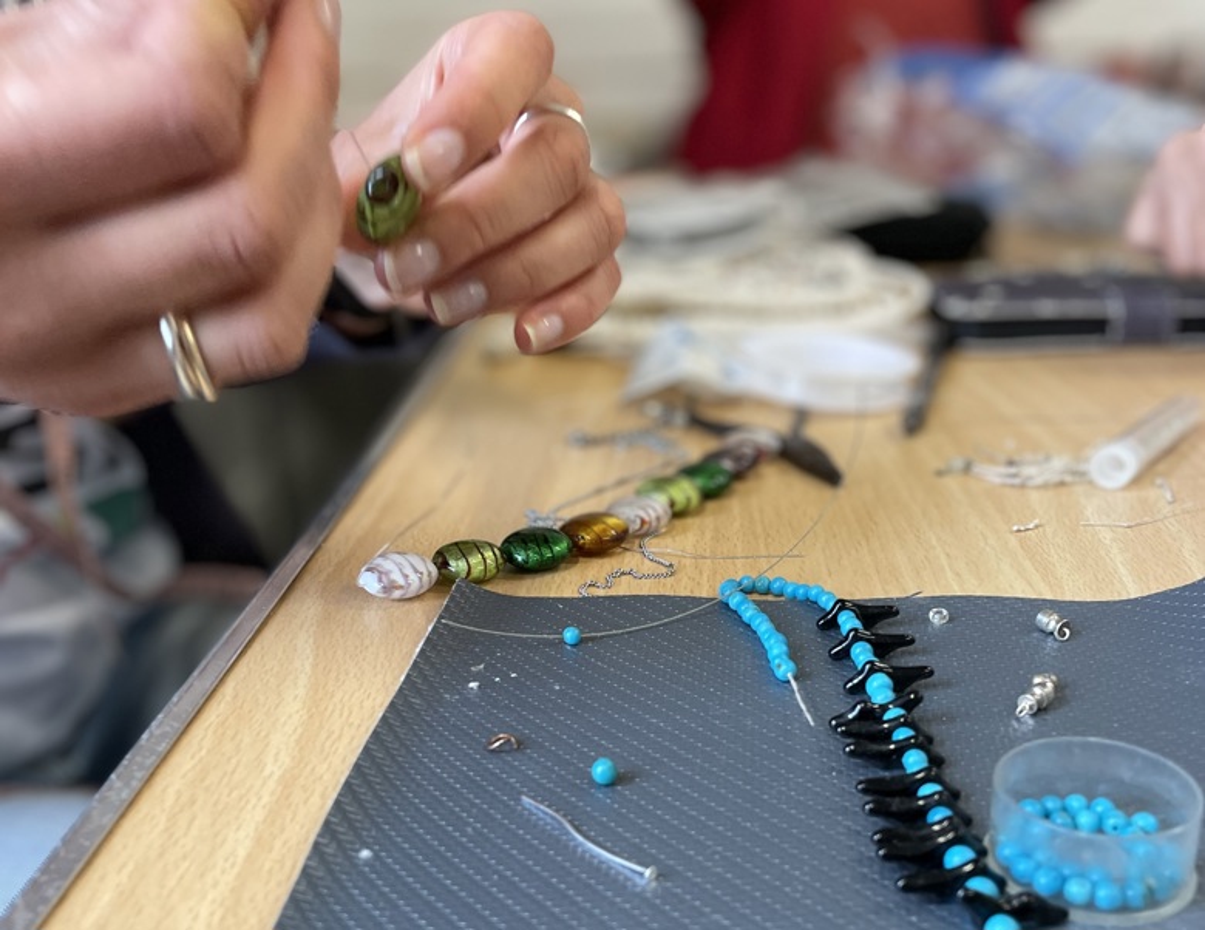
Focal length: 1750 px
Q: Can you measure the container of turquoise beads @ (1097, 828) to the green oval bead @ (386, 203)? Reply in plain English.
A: Roughly 19.0 centimetres.
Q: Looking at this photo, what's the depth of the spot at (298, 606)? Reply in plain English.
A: 39.0 centimetres or so.
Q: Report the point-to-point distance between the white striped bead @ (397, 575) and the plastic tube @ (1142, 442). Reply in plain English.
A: 19.6 centimetres
